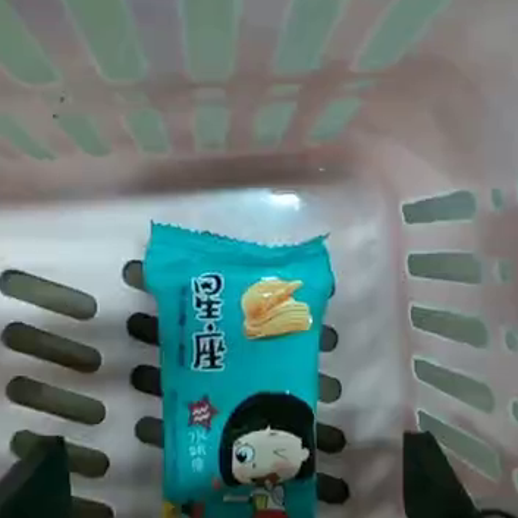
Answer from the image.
Q1. Required end-effector translation to the slim teal packet located at (238,414)?
A1. 0.1 centimetres to the left, 0.4 centimetres up and 0.7 centimetres forward

